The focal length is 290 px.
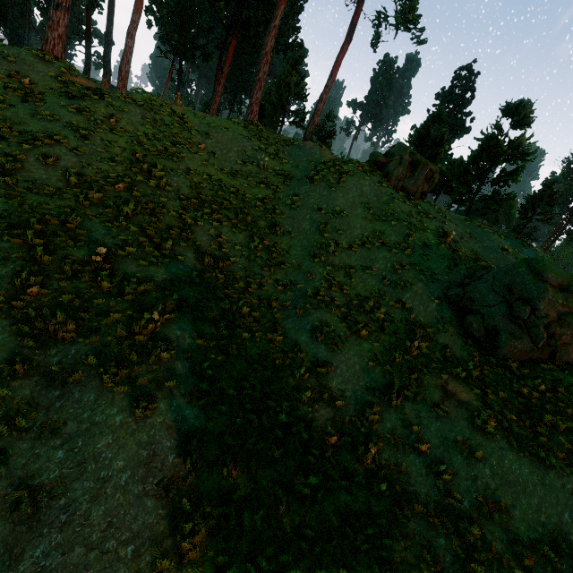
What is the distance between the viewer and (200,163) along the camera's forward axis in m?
14.8

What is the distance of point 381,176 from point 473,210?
27981 mm

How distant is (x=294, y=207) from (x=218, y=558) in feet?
43.4

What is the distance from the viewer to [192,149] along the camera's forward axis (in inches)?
589

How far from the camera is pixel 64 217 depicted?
9.48 metres

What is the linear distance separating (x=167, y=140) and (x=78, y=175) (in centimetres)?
501

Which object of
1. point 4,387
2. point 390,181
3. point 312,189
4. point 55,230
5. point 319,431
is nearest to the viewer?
point 4,387

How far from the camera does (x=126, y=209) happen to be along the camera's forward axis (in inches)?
416

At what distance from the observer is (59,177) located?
424 inches

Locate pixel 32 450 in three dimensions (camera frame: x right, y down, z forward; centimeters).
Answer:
(-485, 314, 548)

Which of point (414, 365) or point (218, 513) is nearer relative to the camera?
point (218, 513)

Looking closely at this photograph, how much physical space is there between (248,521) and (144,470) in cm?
246

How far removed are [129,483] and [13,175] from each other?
10.9 meters

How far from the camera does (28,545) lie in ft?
15.9

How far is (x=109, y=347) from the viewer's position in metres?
6.88

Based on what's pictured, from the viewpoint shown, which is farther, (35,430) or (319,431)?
(319,431)

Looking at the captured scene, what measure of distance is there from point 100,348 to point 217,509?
14.6 ft

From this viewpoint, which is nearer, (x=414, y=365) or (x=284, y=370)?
(x=284, y=370)

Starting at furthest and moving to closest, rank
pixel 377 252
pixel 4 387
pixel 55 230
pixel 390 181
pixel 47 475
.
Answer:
pixel 390 181 > pixel 377 252 > pixel 55 230 > pixel 4 387 > pixel 47 475

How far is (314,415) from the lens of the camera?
27.7ft

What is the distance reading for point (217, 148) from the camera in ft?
52.2

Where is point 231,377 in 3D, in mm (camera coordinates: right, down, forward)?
(-1596, 2634, 8305)

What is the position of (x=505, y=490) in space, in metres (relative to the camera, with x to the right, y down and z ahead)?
(6.07, 5.65, 7.94)
